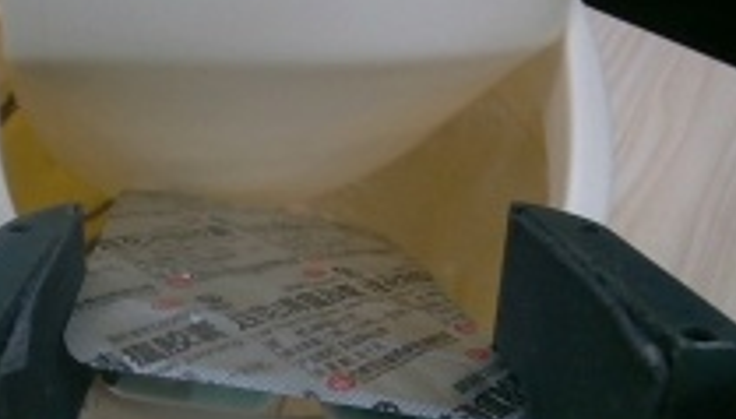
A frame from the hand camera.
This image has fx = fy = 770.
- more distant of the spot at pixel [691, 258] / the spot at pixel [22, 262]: The spot at pixel [691, 258].
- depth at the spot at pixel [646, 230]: 0.359 metres.
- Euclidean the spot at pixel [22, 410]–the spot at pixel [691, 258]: 0.328 metres.
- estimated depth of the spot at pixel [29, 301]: 0.074 metres.
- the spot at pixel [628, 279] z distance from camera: 0.086 metres.
